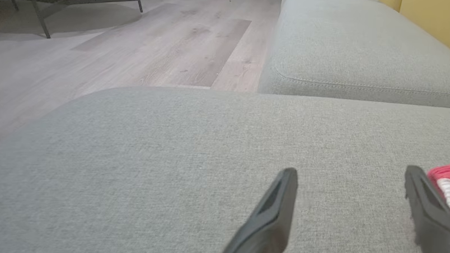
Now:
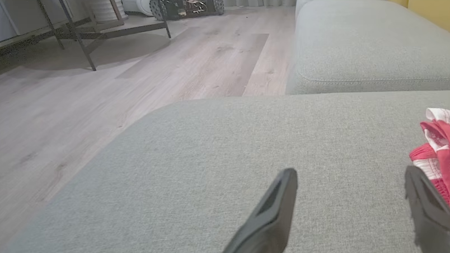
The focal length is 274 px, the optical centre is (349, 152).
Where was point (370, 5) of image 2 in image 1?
[361, 4]
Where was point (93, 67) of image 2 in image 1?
[47, 34]
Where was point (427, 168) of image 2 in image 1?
hidden
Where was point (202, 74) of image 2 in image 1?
[171, 55]
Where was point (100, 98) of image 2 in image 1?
[48, 70]
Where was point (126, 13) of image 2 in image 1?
out of view
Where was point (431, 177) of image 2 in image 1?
hidden
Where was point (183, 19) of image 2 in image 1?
out of view
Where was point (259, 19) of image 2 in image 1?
[243, 4]
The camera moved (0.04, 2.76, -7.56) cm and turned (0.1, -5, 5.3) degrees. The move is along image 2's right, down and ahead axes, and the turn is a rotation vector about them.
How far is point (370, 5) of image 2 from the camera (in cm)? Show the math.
In image 1: (361, 4)
Lens distortion: small
Corrected for the turn = (361, 4) rotated by (-0.1, 5, -5.3) degrees = (371, 2)
Disparity in y = 2 - 5 = -3 px, too small to triangulate
Depth ≈ 123.9 cm
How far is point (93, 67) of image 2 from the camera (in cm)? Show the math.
In image 1: (47, 34)
Lens distortion: too large to triangulate
Depth ≈ 151.8 cm
